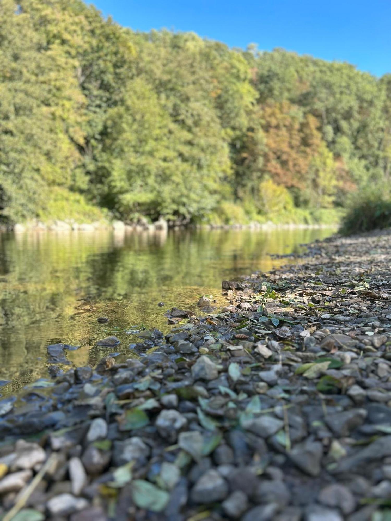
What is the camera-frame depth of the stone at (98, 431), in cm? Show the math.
Edge pixels: (97, 417), (97, 440)
Physical span across the line of sight ~ 3.2 cm
Span in pixels = 440 - 417 = 23 px
Focal length ~ 420 px
Distance from the camera = focal length * physical span / span in pixels = 420 * 3.2 / 23 = 58.4 cm
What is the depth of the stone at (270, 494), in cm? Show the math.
Edge pixels: (254, 494), (289, 494)
Physical span across the line of sight ~ 3.9 cm
Span in pixels = 289 - 254 = 35 px
Distance from the camera = focal length * physical span / span in pixels = 420 * 3.9 / 35 = 46.8 cm
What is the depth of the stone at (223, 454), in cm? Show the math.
Edge pixels: (223, 443), (223, 464)
Physical span across the line of sight ~ 2.7 cm
Span in pixels = 464 - 443 = 21 px
Distance from the camera = focal length * physical span / span in pixels = 420 * 2.7 / 21 = 54.0 cm
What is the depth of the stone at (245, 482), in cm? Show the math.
Edge pixels: (228, 477), (257, 487)
Physical span across the line of sight ~ 3.5 cm
Span in pixels = sqrt((257 - 228)**2 + (487 - 477)**2) = 31 px
Distance from the camera = focal length * physical span / span in pixels = 420 * 3.5 / 31 = 47.4 cm
